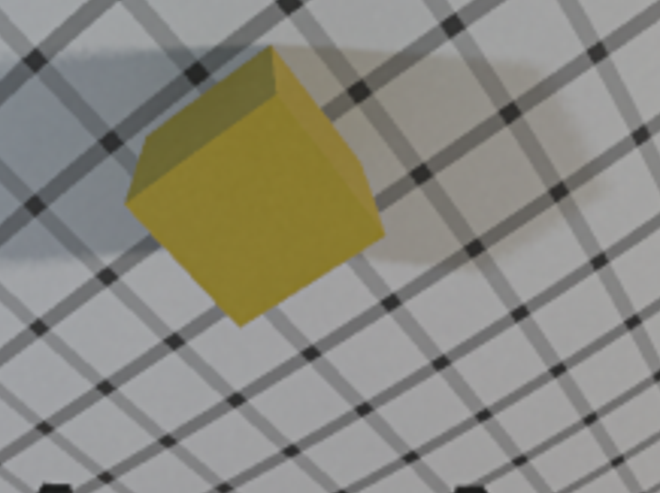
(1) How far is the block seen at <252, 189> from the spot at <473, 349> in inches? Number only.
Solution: 4.7
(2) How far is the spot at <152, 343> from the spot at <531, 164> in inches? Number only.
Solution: 5.3
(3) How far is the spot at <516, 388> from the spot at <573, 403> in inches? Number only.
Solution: 1.1
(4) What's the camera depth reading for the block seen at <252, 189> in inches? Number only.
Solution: 7.1
